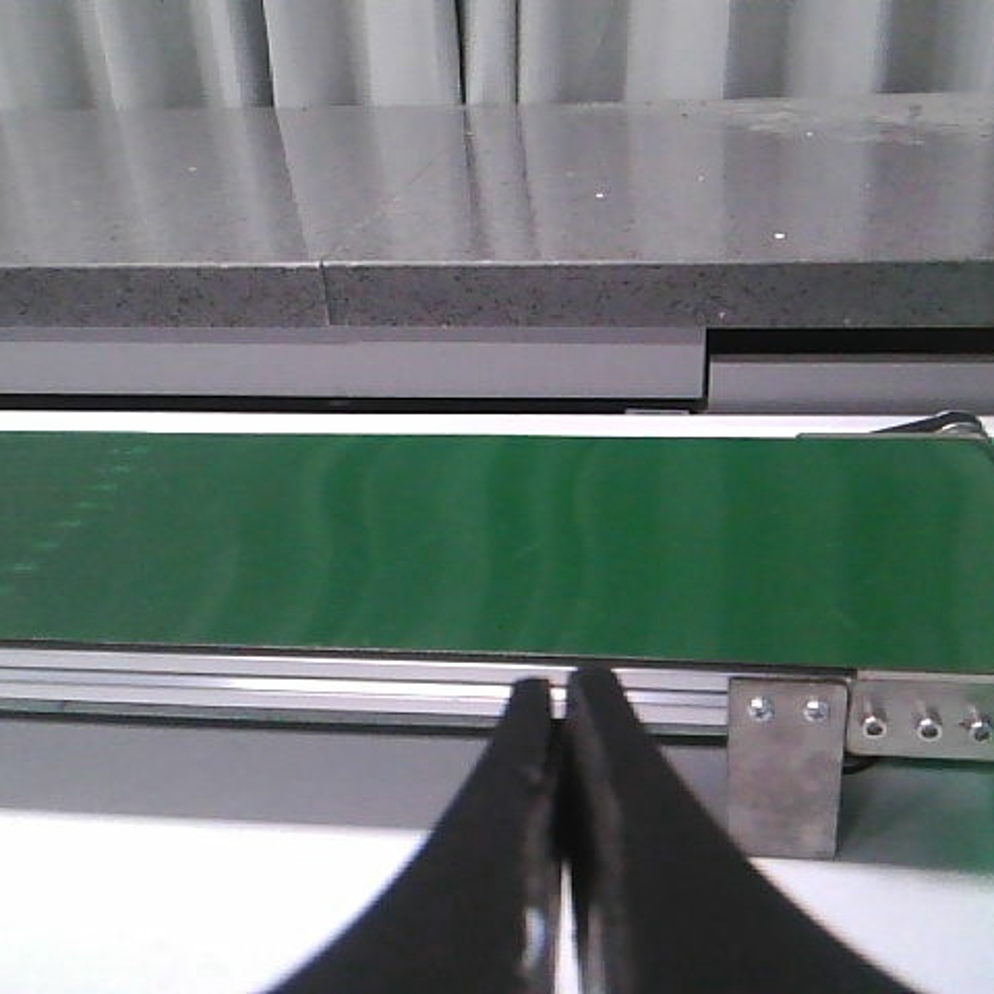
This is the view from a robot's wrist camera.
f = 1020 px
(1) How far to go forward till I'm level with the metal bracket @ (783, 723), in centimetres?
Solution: about 15.3 cm
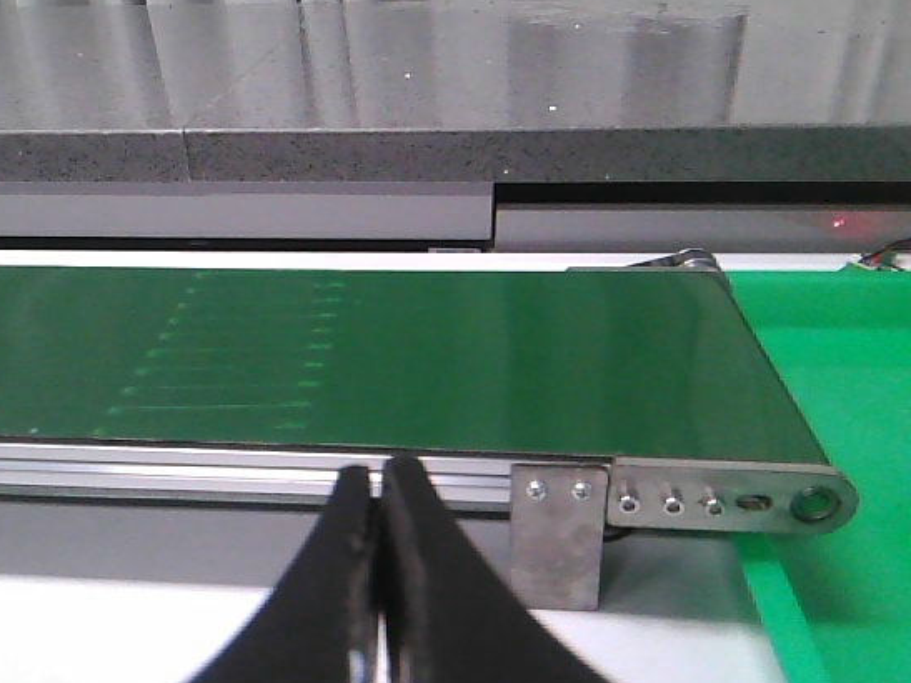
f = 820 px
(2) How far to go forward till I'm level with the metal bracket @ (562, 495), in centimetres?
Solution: about 15.3 cm
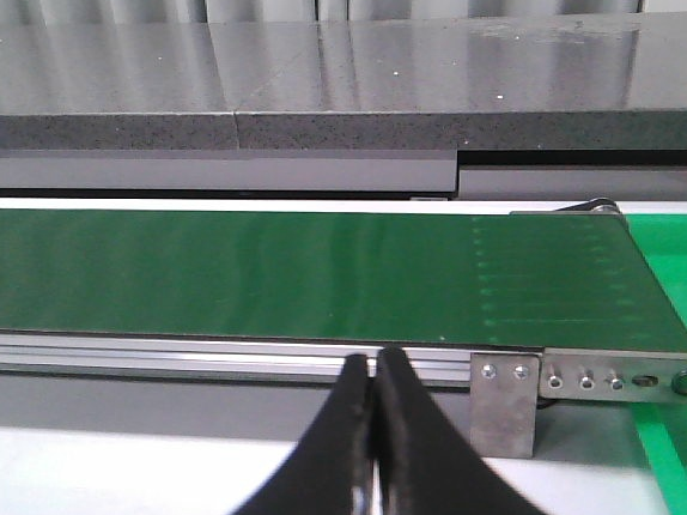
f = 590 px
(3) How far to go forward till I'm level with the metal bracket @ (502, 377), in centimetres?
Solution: about 15.3 cm
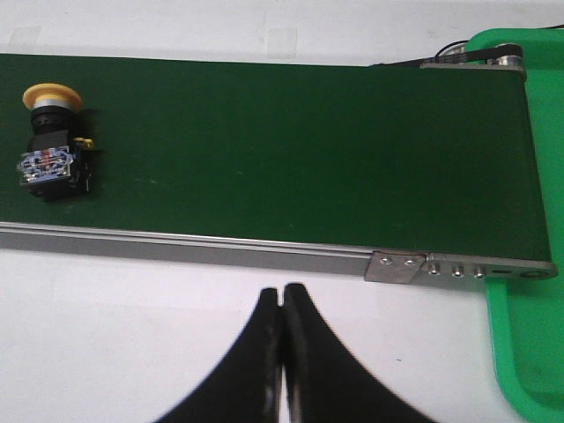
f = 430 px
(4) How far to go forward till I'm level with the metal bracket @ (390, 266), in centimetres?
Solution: about 16.8 cm
